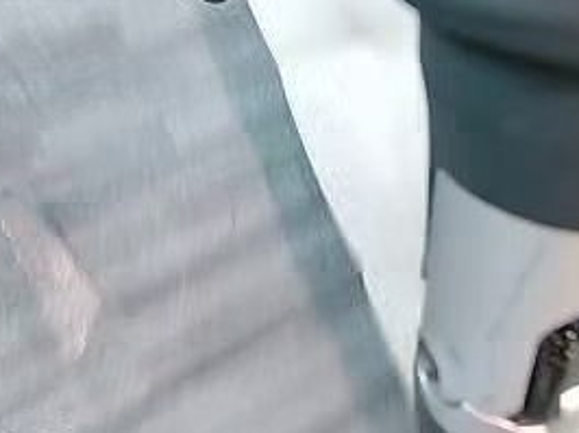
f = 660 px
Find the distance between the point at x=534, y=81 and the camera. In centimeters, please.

6.3 centimeters

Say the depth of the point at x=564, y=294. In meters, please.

0.074 meters

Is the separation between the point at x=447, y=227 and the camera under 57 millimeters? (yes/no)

no

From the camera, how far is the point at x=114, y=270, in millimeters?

586 millimeters

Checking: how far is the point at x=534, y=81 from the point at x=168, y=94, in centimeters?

55.7 centimeters

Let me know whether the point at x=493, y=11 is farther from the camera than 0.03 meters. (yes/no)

yes

